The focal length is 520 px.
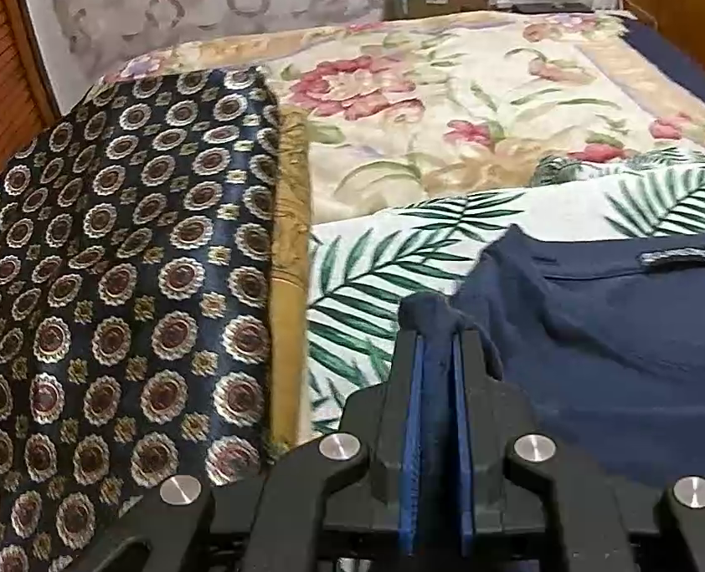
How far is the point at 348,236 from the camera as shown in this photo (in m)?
0.264

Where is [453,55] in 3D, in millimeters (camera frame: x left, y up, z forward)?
(-206, 490, 1010)

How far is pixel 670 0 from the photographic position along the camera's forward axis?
1.400 metres

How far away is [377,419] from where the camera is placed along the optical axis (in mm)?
91

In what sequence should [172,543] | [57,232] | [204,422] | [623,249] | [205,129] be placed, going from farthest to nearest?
[623,249]
[205,129]
[57,232]
[204,422]
[172,543]

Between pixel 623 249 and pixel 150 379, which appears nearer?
pixel 150 379

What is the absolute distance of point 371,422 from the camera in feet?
0.298

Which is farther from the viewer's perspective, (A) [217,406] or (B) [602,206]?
(B) [602,206]

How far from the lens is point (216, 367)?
5.55 inches

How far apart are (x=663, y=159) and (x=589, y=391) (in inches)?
27.39

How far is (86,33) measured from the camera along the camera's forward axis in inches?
63.44

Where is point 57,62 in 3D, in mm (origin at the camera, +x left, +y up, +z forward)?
(1208, 815, 1665)

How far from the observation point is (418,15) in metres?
1.490

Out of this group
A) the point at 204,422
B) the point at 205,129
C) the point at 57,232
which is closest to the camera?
the point at 204,422

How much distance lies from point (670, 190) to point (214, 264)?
0.836ft

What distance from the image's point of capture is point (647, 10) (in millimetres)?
1553

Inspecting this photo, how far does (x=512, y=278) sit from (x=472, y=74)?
0.846 meters

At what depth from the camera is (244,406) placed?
0.450 feet

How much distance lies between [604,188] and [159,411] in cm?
25.3

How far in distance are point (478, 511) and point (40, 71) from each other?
115.6 centimetres

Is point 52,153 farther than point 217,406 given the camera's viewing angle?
Yes

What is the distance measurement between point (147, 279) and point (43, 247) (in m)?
0.061

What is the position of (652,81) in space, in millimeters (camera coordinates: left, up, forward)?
(-620, 422, 888)
